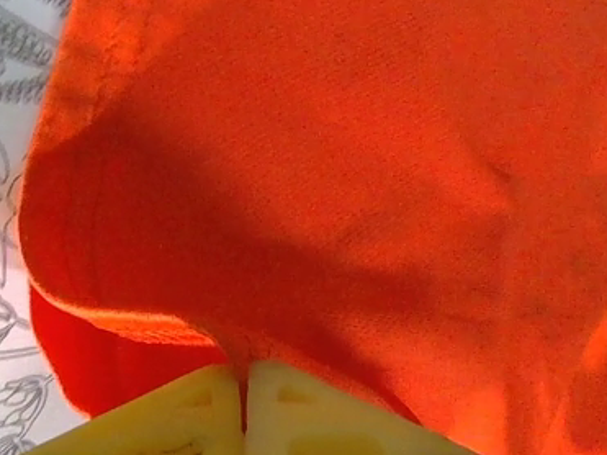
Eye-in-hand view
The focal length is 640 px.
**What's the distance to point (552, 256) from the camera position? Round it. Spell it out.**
Eleven inches

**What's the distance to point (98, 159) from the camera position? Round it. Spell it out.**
Six inches

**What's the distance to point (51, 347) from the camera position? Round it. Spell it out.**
Six inches

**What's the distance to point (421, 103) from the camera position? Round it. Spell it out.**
Eight inches

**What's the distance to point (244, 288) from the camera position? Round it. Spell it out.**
Seven inches

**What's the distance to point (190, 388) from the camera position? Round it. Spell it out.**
Three inches

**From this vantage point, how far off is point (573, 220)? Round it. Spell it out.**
Twelve inches

